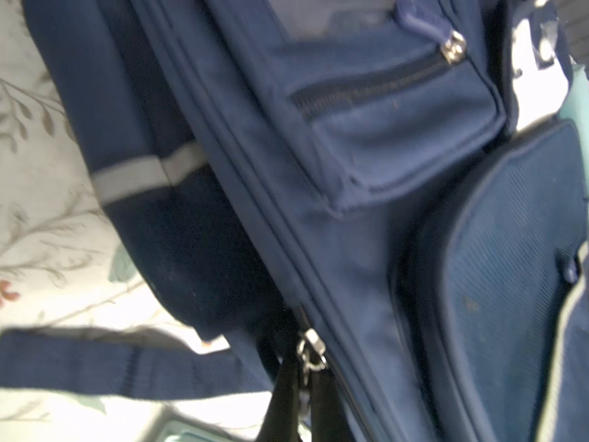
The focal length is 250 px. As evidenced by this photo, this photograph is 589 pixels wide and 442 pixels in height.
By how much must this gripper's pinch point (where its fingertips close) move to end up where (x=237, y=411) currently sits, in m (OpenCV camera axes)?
(-0.042, 0.075, 0.081)

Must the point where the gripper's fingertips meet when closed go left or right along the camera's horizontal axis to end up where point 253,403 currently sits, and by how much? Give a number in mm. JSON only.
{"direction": "left", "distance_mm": 32}

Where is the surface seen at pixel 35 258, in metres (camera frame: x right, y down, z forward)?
(-0.128, 0.017, 0.126)

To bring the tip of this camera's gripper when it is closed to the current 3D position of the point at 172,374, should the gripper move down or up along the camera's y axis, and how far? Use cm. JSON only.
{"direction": "down", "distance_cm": 3.6}

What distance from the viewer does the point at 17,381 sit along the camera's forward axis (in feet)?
0.402

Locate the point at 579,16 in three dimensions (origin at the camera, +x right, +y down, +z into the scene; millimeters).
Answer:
(513, -345, 428)

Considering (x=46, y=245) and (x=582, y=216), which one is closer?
(x=46, y=245)

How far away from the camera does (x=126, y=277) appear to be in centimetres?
14.3

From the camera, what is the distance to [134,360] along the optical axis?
0.469ft

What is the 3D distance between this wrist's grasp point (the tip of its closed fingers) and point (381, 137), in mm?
83

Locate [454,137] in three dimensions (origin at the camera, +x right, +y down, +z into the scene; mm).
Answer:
(65, -32, 99)

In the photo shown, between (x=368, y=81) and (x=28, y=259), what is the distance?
6.81 inches

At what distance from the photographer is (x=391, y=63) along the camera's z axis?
9.5cm

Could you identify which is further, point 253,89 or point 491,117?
point 491,117

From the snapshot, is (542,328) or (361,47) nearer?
(361,47)

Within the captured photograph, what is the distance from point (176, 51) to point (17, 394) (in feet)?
0.550

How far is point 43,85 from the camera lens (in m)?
0.126

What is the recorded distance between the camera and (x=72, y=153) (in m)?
0.131

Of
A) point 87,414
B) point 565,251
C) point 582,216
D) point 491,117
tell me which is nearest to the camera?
point 491,117

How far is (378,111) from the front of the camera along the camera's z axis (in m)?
0.085

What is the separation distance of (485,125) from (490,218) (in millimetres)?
43

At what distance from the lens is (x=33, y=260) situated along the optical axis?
0.126 m

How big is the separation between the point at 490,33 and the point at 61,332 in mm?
279

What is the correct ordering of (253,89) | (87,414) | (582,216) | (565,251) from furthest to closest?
1. (582,216)
2. (565,251)
3. (87,414)
4. (253,89)

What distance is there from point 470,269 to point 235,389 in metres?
0.154

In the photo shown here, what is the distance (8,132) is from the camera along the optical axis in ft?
0.396

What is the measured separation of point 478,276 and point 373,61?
3.38 inches
